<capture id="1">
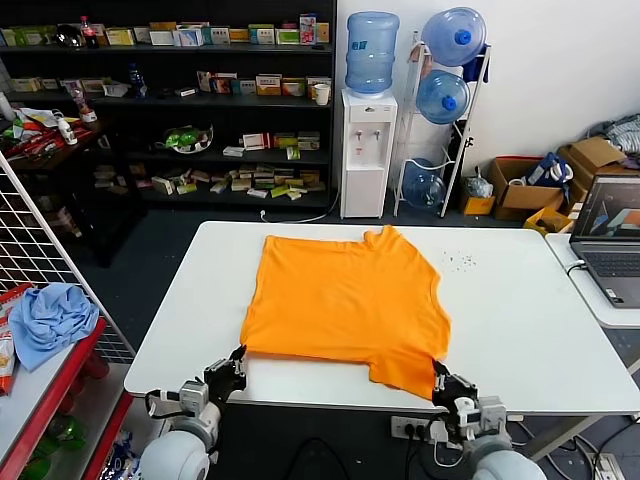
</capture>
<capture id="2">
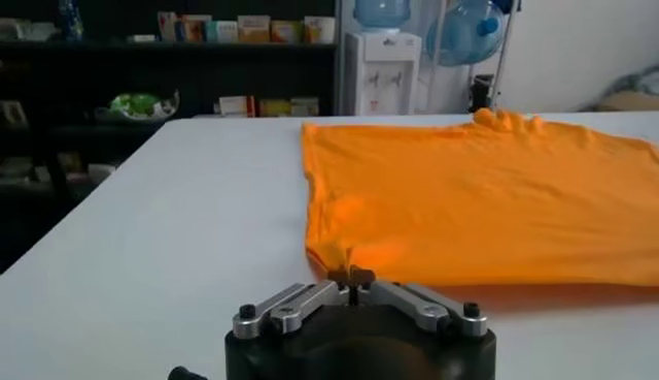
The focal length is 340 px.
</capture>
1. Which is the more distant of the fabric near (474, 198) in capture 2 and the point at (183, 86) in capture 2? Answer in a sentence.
Given the fabric near (474, 198) in capture 2 and the point at (183, 86) in capture 2, the farther one from the lens is the point at (183, 86) in capture 2.
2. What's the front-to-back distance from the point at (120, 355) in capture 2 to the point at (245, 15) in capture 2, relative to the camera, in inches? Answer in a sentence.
The depth offset of the point at (245, 15) in capture 2 relative to the point at (120, 355) in capture 2 is 55.9 in.
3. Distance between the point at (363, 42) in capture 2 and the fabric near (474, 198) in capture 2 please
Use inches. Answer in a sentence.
Measured point to point, the point at (363, 42) in capture 2 and the fabric near (474, 198) in capture 2 are 48.7 in apart.
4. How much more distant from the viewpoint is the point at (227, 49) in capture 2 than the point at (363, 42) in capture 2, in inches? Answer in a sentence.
Seen from the camera, the point at (227, 49) in capture 2 lies further off than the point at (363, 42) in capture 2 by about 10.5 in.
